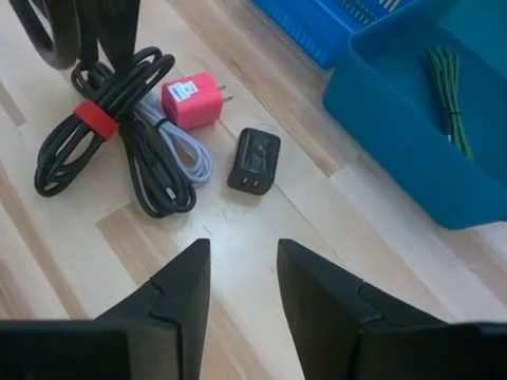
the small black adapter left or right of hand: right
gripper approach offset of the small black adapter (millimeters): 140
